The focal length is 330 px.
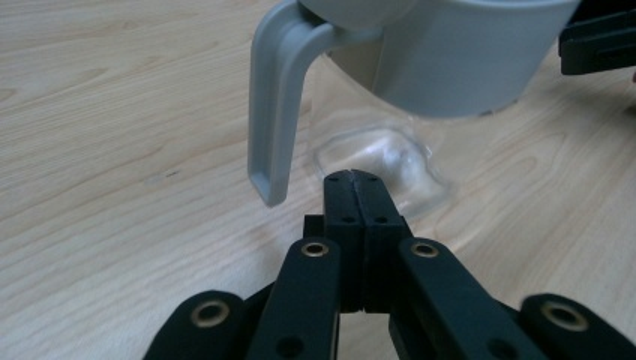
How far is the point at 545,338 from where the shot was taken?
5.2cm

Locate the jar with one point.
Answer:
(420, 90)

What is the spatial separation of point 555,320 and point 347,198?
0.055 meters

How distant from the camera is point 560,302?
0.191 ft

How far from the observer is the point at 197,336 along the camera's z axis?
53 millimetres

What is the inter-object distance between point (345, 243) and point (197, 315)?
0.038m

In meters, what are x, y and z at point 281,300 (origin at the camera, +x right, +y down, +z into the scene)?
(-0.007, 0.022, 0.058)

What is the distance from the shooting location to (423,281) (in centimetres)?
6.3

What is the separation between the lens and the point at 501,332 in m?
0.050

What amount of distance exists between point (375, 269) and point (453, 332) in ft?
0.106

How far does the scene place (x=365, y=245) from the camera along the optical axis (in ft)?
0.268

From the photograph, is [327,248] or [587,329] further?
[327,248]

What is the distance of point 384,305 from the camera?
0.084m

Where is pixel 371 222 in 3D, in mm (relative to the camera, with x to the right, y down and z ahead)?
(13, 10, 81)

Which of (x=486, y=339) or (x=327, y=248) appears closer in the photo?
(x=486, y=339)

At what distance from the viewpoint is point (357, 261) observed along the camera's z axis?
0.083 m

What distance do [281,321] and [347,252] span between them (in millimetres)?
32
